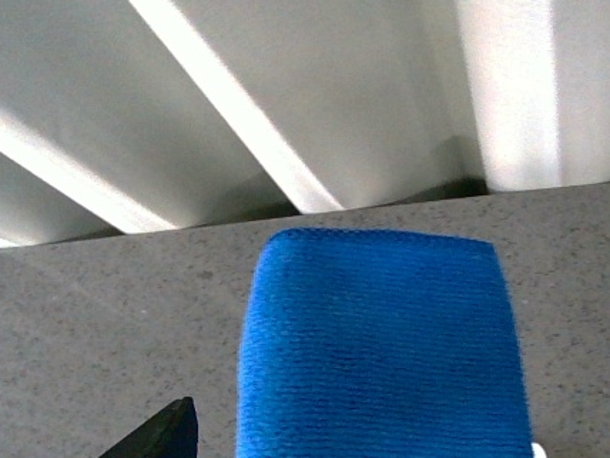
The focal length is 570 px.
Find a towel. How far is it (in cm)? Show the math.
Position in the image: (384, 438)
Endpoints: (237, 433), (530, 433)
Apparent size = 530 - 237 = 293 px
Physical size ≈ 9.0 cm
Depth = focal length × physical size / apparent size = 570 × 9.0 / 293 = 17.5 cm
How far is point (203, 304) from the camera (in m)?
0.411
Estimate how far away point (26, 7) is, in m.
0.288
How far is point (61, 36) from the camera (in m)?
0.306
